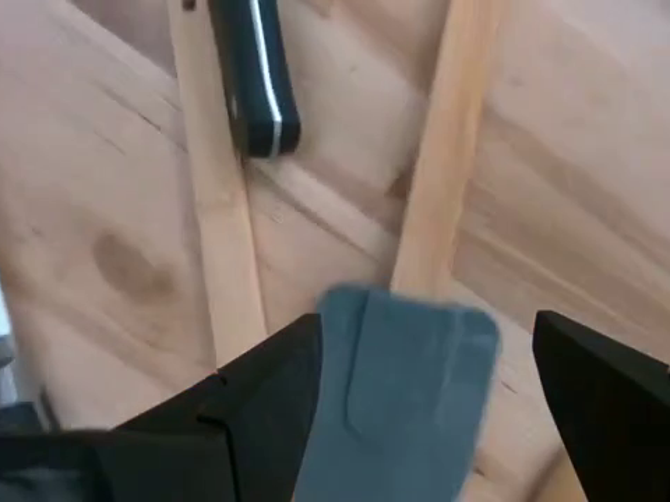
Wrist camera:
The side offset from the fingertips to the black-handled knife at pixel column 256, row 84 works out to 5 centimetres to the left.
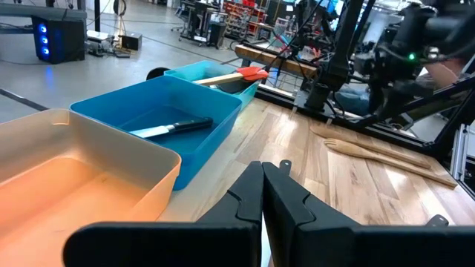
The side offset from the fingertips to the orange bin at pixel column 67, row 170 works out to 23 centimetres to the left.
